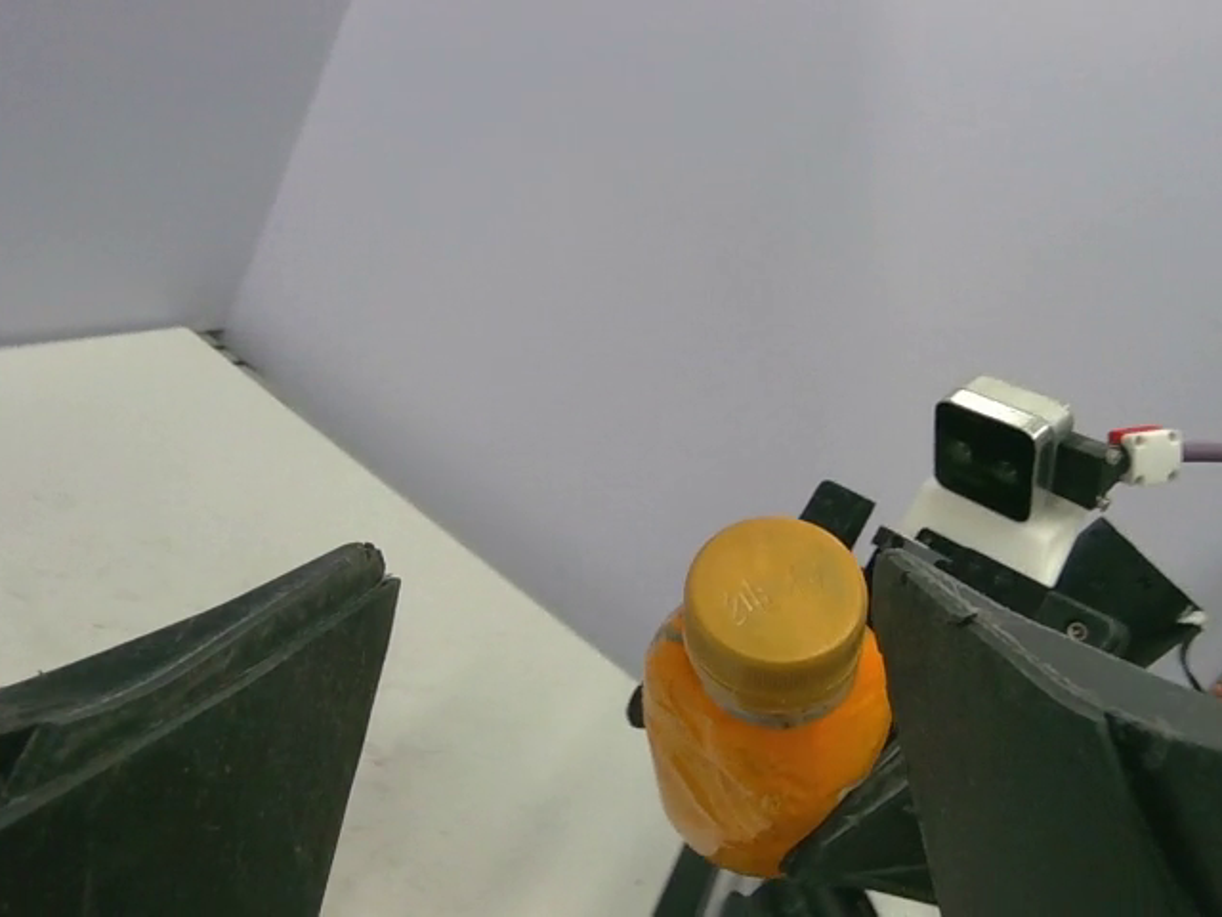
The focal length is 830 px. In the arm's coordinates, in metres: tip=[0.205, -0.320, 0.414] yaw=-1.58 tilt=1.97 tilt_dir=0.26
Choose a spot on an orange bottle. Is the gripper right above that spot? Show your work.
Orange bottle: pixel (762, 679)
Spot straight below the gripper: below the image
Gap right in the image ≈ 0.039 m
Gap up in the image ≈ 0.006 m
Image right, in the arm's axes = (cos(yaw), sin(yaw)) = (cos(-1.58), sin(-1.58)) = (-0.009, -1.000)
Image up, in the arm's axes = (-sin(yaw), cos(yaw)) = (1.000, -0.009)
Move = gap right * image right + gap up * image up = 0.039 * (-0.009, -1.000) + 0.006 * (1.000, -0.009) = (0.006, -0.039) m
Goal = tip + move = (0.205, -0.320) + (0.006, -0.039) = (0.211, -0.359) m
Length of the move = sqrt(0.006^2 + (-0.039)^2) = 0.039 m
Lined up (within 0.02 m)? 0.039 >= 0.02, so no
